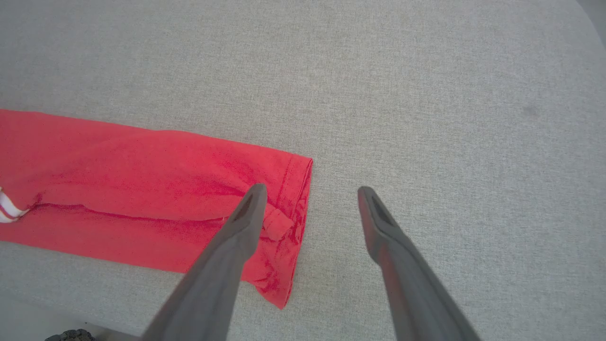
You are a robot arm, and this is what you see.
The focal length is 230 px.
<question>depth from camera for pixel (x=563, y=183)
Reply in plain English.</question>
<answer>The camera is 20.5 centimetres from pixel (x=563, y=183).</answer>
<question>Who's closer to the camera, the garment at (x=142, y=189) or pixel (x=554, y=23)? Reply in plain English.</question>
<answer>The garment at (x=142, y=189) is closer to the camera.</answer>
<question>Compare pixel (x=351, y=89) with pixel (x=414, y=194): which one is closer to the camera? Reply in plain English.</question>
<answer>Pixel (x=414, y=194) is in front.</answer>
<question>20 centimetres — is pixel (x=172, y=31) closer than that to the camera? (yes/no)</question>
<answer>No</answer>
<question>What's the camera's distance to pixel (x=302, y=165)? Reply in plain English.</question>
<answer>It's roughly 20.8 centimetres from the lens.</answer>
